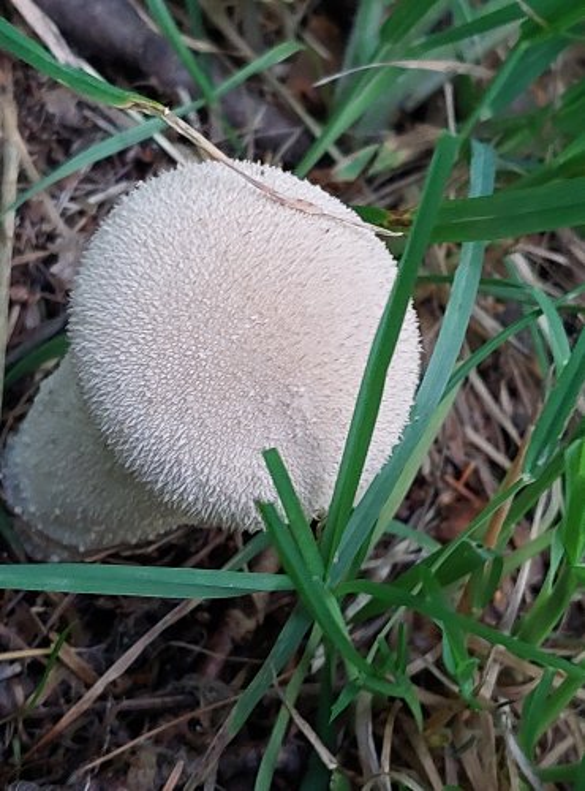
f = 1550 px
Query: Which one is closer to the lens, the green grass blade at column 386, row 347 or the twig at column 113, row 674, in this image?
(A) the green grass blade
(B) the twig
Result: (A) the green grass blade
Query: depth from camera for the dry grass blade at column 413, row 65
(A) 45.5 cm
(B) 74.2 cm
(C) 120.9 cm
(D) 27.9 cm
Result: (D) 27.9 cm
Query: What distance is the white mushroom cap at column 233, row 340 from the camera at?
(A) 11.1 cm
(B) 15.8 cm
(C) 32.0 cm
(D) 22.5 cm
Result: (D) 22.5 cm
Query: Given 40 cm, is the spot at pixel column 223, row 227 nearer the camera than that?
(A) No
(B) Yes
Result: (B) Yes
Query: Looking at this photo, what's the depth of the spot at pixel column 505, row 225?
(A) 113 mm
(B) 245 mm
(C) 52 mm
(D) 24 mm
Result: (B) 245 mm
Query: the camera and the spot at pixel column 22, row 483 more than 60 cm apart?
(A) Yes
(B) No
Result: (B) No
